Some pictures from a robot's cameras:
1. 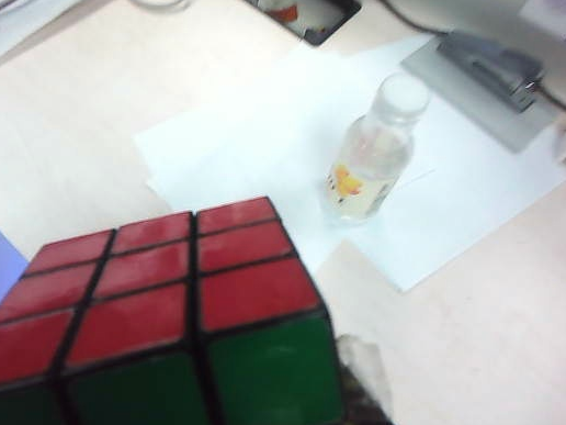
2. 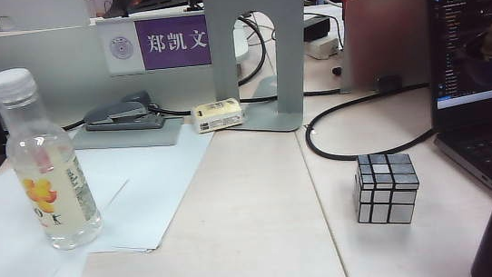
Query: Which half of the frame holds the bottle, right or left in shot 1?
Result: Right.
